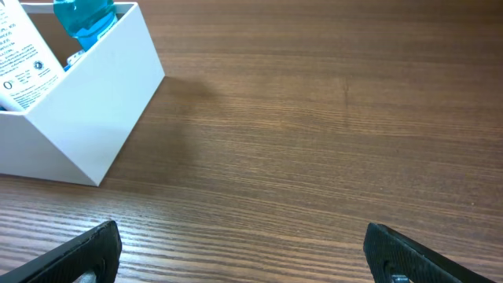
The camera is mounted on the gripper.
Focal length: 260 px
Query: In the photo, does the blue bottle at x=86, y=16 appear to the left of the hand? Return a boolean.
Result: true
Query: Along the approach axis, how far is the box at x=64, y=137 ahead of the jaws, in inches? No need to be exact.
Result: That'd be 5 inches.
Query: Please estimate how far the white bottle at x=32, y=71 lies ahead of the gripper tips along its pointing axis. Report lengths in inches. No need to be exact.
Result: It's 5 inches.
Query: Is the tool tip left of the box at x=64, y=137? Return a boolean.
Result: false
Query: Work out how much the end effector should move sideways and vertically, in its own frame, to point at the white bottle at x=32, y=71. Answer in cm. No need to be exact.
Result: Go 17 centimeters left and 4 centimeters up.
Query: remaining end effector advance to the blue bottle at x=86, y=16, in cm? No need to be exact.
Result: 20 centimeters or so.
